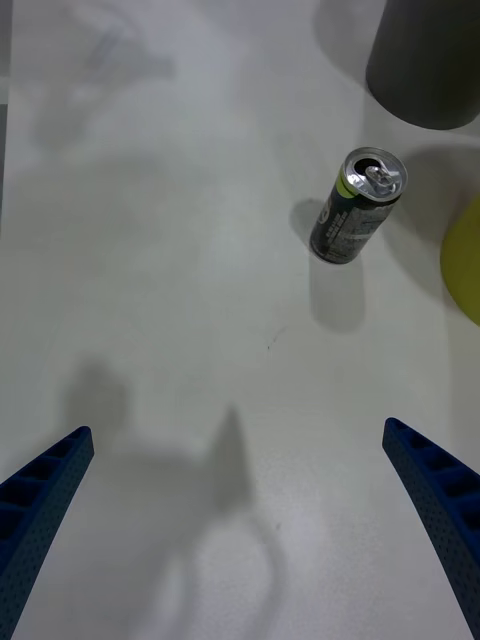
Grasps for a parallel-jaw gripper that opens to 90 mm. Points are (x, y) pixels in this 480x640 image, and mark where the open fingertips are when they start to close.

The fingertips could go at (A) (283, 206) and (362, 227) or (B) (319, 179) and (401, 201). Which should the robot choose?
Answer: B

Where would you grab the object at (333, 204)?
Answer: [[322, 176], [399, 220]]

